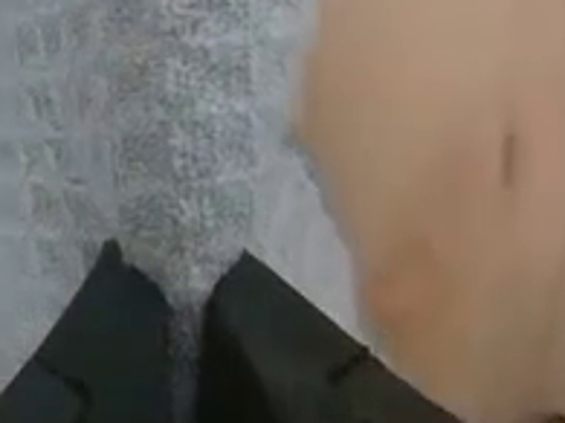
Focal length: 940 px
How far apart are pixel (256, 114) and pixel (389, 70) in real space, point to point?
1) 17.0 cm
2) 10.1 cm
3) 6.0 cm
2
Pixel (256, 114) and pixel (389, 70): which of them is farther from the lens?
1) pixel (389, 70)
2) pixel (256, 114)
1
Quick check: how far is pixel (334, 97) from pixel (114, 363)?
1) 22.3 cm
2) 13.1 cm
2
